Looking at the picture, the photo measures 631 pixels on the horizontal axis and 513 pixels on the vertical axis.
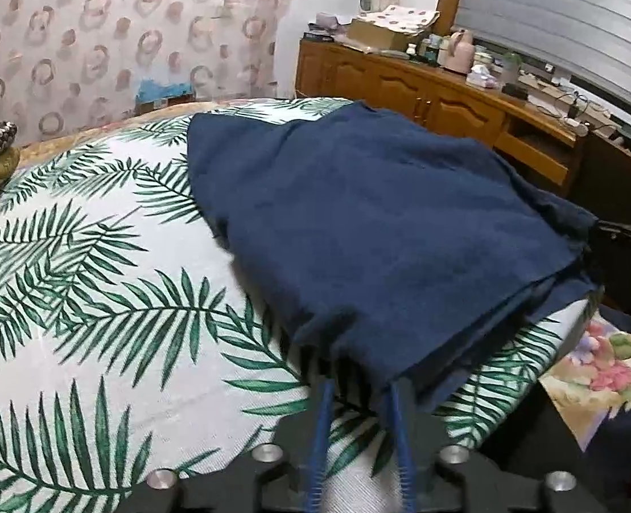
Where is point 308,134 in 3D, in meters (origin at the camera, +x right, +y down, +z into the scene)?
(-0.008, -0.107, 0.297)

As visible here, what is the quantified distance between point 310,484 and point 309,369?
0.310 feet

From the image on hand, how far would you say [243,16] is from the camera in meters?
1.66

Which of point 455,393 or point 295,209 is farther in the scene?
point 295,209

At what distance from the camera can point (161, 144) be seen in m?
0.35

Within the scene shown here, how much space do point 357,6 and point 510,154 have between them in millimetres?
1624

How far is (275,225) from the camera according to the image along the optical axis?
8.35 inches

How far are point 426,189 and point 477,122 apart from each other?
117.0 cm

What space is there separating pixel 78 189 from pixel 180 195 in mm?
115

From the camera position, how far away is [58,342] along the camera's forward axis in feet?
0.51

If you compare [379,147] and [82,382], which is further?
[379,147]

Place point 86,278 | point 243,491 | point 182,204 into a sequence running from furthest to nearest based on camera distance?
point 182,204
point 86,278
point 243,491

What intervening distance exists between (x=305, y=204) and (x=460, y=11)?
6.469 feet

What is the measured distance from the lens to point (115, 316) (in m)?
0.17

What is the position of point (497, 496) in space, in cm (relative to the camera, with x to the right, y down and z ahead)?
(3.7, 4.9, 5.3)

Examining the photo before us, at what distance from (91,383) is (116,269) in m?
0.08

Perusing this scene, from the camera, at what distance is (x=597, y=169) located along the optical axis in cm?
57.4

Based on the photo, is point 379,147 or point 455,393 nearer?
point 455,393

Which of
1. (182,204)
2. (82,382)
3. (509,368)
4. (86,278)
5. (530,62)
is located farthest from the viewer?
(530,62)

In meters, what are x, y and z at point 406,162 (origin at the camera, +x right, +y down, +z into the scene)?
(0.073, -0.079, 0.279)

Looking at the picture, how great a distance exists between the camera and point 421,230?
20.4 cm

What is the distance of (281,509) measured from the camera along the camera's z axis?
0.203 ft

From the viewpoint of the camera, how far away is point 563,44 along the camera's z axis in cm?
109.1
